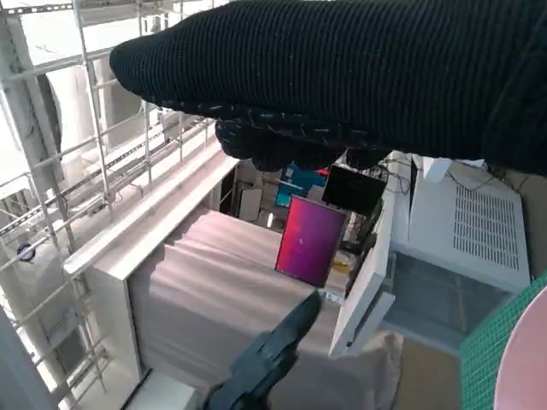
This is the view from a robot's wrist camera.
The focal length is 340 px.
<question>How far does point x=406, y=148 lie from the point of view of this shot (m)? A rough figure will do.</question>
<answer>0.07</answer>
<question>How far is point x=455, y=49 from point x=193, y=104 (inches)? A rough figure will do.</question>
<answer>2</answer>
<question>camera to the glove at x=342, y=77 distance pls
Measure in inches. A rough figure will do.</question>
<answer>3</answer>
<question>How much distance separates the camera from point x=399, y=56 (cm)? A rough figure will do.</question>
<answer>6</answer>
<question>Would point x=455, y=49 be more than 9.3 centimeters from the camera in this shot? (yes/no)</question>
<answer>no</answer>
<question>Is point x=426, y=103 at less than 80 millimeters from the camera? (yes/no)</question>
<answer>yes</answer>
